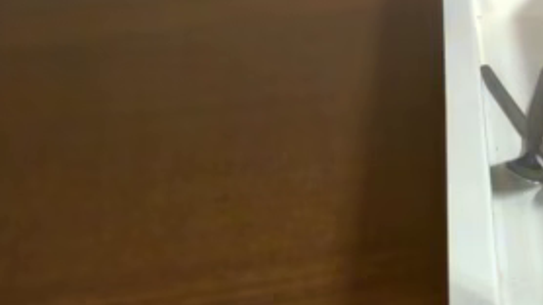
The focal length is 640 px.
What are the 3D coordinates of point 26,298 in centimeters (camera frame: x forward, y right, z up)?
(31.1, -11.3, -6.8)

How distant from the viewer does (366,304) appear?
28.1cm

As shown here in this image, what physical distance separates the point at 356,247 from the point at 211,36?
0.226 metres

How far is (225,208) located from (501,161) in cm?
15.0

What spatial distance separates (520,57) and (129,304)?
0.282m

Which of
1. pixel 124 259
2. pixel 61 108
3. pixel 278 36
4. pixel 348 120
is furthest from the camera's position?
pixel 278 36

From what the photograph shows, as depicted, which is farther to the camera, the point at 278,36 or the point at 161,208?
the point at 278,36

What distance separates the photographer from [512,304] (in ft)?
0.900

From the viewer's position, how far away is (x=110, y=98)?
42.6 centimetres

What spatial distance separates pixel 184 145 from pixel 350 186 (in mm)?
105

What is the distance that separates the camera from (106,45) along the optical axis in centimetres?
47.7

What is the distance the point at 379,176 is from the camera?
33.9 centimetres

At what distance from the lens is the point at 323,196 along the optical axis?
1.097 feet

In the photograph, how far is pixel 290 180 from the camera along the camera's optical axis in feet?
1.133

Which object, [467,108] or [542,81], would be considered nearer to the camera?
[467,108]

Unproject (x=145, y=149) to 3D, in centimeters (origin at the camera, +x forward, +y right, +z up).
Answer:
(38.1, -7.2, 0.2)

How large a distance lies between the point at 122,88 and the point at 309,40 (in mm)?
132

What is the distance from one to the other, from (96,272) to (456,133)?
0.184 meters

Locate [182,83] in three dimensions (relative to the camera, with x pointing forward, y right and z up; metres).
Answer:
(0.430, -0.058, 0.046)

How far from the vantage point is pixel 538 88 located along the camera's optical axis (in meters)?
0.374

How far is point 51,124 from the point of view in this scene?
41.2 cm

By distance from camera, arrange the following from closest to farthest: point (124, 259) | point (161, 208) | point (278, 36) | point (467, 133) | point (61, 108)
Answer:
point (467, 133) → point (124, 259) → point (161, 208) → point (61, 108) → point (278, 36)

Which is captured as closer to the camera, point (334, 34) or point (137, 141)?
point (137, 141)
